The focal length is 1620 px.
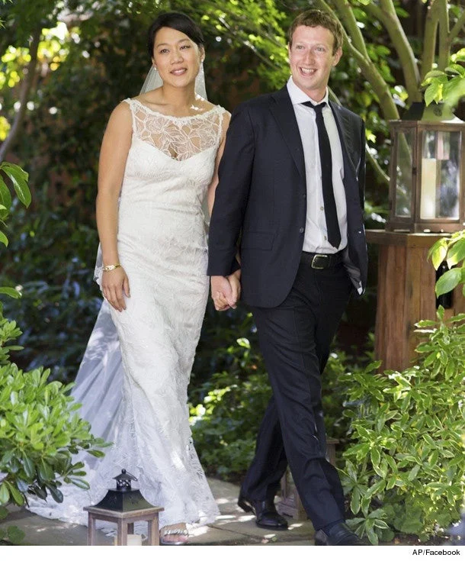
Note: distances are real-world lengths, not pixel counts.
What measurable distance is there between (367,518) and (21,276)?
7.38 meters

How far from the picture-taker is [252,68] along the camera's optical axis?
10654 millimetres

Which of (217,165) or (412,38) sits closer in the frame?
(217,165)

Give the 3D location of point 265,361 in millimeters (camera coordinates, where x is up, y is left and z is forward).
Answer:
(-298, -122, 5997)

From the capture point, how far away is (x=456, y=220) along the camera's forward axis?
21.8 ft

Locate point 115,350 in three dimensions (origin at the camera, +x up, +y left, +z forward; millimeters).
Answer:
(-306, 510, 7076)

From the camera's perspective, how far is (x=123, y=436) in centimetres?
648

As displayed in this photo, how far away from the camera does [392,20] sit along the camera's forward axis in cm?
752

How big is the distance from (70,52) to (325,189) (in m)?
5.94

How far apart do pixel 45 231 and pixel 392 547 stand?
748 cm

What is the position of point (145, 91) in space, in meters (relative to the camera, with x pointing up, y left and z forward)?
(0.78, 0.36, 6.74)

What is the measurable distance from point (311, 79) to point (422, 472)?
1484 millimetres

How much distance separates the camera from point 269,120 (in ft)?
19.1

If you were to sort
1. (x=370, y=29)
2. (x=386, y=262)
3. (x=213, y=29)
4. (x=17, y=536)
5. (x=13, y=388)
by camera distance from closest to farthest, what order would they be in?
(x=13, y=388) < (x=17, y=536) < (x=386, y=262) < (x=213, y=29) < (x=370, y=29)

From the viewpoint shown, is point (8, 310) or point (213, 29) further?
point (8, 310)

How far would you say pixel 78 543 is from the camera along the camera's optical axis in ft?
20.1

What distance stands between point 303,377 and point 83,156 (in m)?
6.11

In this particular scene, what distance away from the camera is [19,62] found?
13.5m

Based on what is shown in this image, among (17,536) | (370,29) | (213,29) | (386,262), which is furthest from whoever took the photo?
(370,29)

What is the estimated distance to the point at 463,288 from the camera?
17.0 feet

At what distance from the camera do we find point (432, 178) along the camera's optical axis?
21.7 feet

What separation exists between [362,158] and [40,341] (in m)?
5.70

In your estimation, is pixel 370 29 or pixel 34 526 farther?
pixel 370 29
